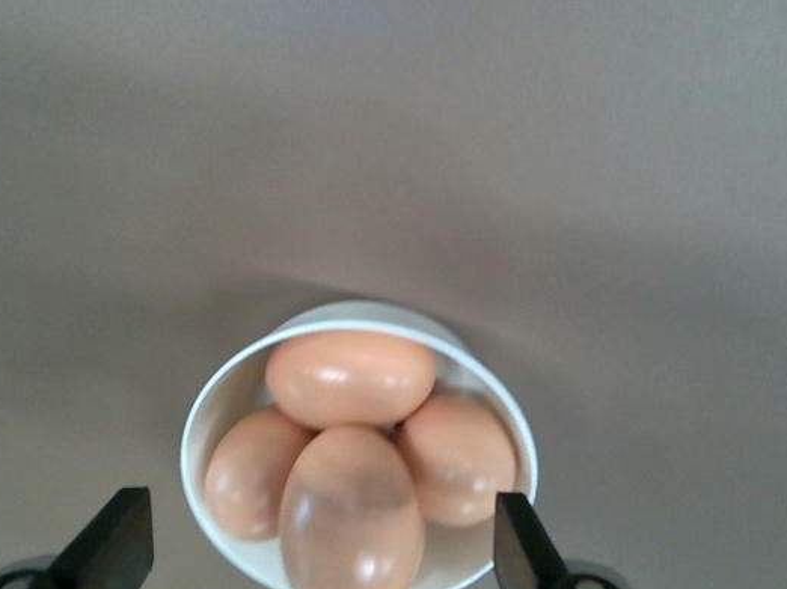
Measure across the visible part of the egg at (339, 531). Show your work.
Physical span ≈ 4.6 cm
Edge pixels: (281, 531), (424, 531)
Span in the image = 424 - 281 = 143 px
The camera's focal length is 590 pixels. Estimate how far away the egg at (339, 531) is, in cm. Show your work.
Distance = focal length × physical span / span in the image = 590 × 4.6 / 143 = 19.0 cm
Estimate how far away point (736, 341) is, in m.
0.22
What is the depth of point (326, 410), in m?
0.20
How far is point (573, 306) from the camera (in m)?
0.22
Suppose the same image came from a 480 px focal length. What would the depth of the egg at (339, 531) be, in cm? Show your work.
Distance = focal length × physical span / span in the image = 480 × 4.6 / 143 = 15.4 cm
